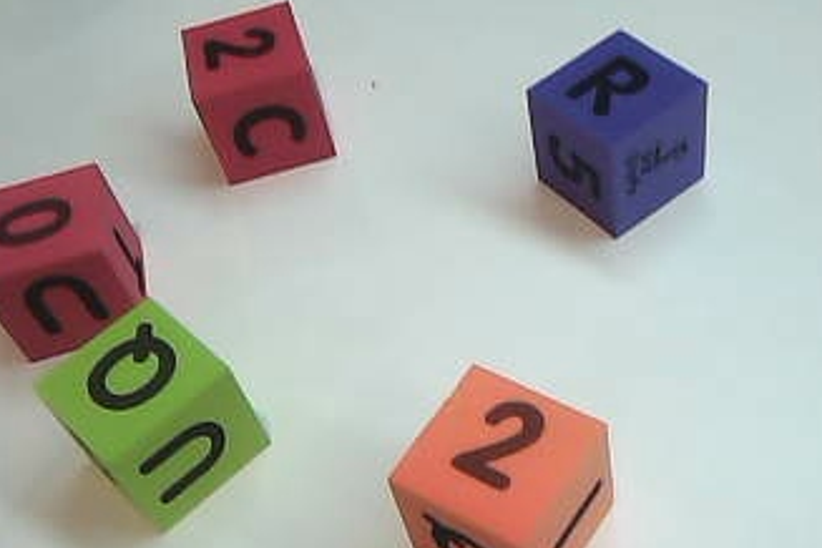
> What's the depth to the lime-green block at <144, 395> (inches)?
15.3 inches
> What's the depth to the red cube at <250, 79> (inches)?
18.9 inches
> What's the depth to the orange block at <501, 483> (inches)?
13.7 inches
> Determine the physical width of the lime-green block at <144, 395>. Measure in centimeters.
6.8 centimeters
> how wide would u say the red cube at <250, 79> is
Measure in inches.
2.0 inches
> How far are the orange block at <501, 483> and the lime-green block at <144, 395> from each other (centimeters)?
13.0 centimeters
